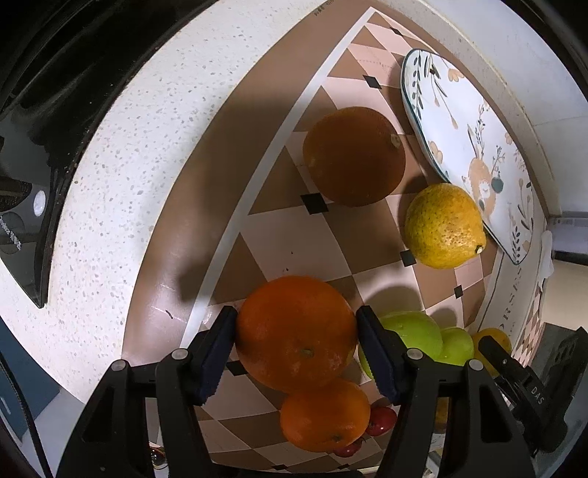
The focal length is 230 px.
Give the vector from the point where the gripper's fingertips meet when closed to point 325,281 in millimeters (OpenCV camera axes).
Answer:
(18, -15, 13)

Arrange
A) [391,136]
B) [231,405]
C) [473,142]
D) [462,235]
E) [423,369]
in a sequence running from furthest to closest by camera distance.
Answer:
1. [473,142]
2. [231,405]
3. [462,235]
4. [391,136]
5. [423,369]

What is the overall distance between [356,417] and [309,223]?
0.414ft

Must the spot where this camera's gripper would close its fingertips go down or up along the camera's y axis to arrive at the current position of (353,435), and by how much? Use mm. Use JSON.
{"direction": "down", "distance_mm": 80}

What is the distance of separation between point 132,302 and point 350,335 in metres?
0.133

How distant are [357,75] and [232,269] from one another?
0.570 feet

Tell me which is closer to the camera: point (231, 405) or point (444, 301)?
point (231, 405)

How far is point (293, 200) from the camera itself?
134 mm

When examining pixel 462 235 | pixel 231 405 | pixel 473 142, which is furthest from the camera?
pixel 473 142

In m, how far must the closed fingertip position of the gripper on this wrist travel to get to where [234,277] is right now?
0.041

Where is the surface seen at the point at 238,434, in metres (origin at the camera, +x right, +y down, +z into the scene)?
(-0.049, 0.156, 0.139)

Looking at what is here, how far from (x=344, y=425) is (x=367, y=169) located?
0.460 ft

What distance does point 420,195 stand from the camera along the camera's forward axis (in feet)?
0.419

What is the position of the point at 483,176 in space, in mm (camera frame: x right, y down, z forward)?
(197, -78, 169)

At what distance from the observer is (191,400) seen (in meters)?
0.055

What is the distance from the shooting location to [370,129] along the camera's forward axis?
8.5 centimetres

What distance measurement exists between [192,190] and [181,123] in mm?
47

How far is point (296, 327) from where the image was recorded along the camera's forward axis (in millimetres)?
92

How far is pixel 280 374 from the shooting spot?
0.090 m

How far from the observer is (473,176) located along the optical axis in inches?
6.46

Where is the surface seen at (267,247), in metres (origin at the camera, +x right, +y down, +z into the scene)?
(-0.017, -0.002, 0.133)

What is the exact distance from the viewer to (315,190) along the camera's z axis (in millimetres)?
137

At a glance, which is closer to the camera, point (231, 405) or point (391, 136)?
point (391, 136)

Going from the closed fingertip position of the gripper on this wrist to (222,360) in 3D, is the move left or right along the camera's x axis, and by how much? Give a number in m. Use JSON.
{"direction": "left", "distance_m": 0.032}

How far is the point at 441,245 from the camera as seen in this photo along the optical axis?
11.4 centimetres

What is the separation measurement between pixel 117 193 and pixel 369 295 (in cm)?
18.5

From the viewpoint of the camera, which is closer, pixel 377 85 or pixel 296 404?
pixel 296 404
